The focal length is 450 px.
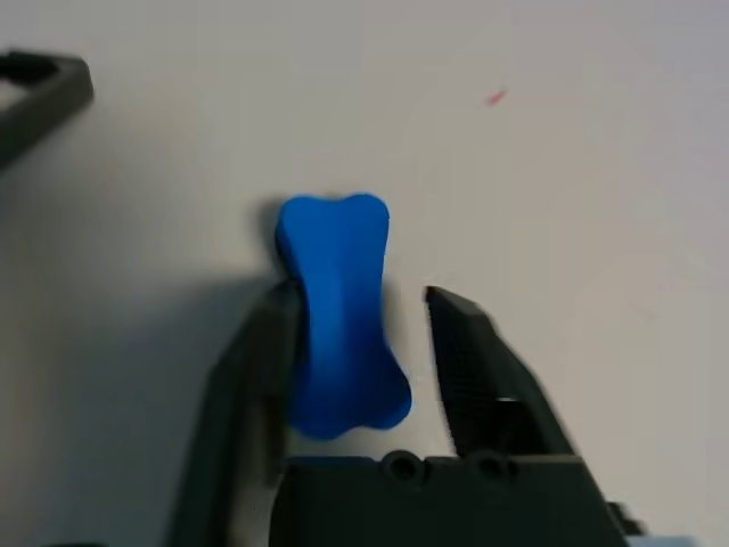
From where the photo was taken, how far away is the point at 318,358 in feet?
0.364

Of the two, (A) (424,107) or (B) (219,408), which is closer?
(B) (219,408)

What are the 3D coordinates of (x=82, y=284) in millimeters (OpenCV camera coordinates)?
(-79, 3, 127)

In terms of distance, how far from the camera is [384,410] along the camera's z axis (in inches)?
4.51

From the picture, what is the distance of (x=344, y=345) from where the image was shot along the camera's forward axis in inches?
4.43

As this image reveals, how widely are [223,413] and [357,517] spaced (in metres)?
0.025

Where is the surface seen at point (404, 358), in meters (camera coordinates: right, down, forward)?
(0.014, 0.026, 0.138)

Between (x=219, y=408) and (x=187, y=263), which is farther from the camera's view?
(x=187, y=263)

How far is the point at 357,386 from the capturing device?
0.369ft

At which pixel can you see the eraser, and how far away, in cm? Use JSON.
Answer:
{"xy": [337, 309], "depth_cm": 11.4}

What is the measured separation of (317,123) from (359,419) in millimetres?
90

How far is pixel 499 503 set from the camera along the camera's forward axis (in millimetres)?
62

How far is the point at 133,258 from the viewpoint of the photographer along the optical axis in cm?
13.0

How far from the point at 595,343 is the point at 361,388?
0.277ft

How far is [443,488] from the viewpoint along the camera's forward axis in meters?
0.064

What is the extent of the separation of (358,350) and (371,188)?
0.179 feet

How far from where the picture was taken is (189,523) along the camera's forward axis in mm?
57

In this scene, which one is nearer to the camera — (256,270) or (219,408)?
(219,408)
